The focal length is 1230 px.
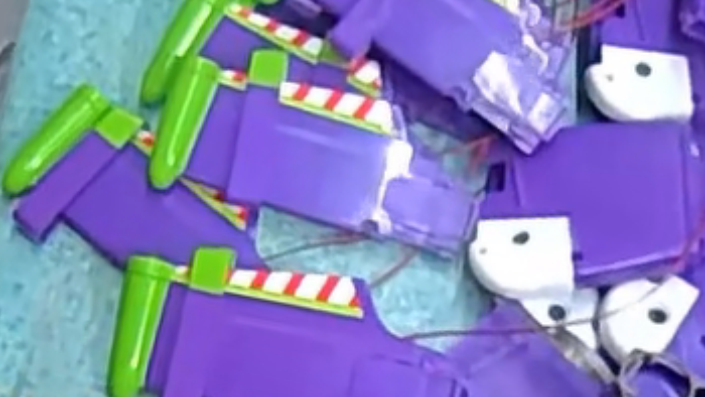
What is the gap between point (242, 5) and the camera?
0.358 m

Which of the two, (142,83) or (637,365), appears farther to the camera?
(142,83)

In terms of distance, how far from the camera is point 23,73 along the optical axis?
36.5 centimetres

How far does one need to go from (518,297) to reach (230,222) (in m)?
0.083

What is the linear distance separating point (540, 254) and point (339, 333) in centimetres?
5.7

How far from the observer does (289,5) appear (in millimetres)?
354

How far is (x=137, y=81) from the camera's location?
0.364 meters

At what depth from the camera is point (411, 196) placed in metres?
0.341

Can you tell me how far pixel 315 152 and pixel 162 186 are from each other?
4.5 cm

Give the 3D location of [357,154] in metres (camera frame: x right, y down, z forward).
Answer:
(0.001, -0.012, 0.342)

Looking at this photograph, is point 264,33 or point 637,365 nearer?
point 637,365

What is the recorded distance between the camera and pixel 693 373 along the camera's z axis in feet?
1.017

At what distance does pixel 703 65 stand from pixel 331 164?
10.8 cm

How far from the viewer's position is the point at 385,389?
0.318 m

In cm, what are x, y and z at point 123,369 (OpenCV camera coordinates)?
(-6.2, 4.6, 33.0)

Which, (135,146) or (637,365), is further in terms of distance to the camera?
(135,146)

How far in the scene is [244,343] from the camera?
322mm

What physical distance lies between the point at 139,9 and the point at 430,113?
3.84 inches

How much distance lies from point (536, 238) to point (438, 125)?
51 millimetres

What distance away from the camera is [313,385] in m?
0.319

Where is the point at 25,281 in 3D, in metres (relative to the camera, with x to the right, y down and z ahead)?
(-0.091, 0.023, 0.340)
